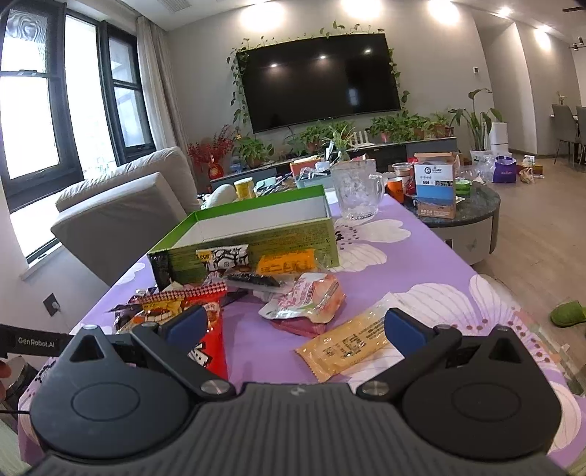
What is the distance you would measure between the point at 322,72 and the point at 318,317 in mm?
2749

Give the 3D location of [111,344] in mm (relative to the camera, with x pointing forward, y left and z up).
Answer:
(67, 59, -32)

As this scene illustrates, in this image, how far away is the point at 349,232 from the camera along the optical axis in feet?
1.433

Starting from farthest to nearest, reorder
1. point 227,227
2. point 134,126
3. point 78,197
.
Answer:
point 134,126 → point 78,197 → point 227,227

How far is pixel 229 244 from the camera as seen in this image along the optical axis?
0.336 meters

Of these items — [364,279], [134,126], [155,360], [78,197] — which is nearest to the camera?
[155,360]

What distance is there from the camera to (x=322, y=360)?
0.199 metres

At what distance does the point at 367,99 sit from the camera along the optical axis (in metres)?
2.434

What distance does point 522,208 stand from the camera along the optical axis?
57.43 inches

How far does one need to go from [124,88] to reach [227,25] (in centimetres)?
124.0

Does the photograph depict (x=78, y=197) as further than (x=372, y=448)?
Yes

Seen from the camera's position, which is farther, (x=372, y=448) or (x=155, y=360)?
(x=155, y=360)

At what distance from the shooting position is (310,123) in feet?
8.406

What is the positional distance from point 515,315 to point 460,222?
2.403ft

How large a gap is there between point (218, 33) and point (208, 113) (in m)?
0.915

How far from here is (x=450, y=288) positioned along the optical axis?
24.7 centimetres

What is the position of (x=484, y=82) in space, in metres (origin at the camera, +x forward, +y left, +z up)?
(2.293, -2.316, 1.983)

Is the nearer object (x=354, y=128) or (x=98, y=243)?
(x=98, y=243)

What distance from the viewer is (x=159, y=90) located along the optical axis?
204.8 cm

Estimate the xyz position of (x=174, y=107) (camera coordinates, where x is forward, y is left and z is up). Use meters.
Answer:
(2.262, 1.206, 1.348)

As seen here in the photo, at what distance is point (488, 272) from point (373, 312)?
1090 millimetres

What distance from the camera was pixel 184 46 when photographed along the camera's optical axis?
214.4cm

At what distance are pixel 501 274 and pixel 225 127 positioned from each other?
2.626 m
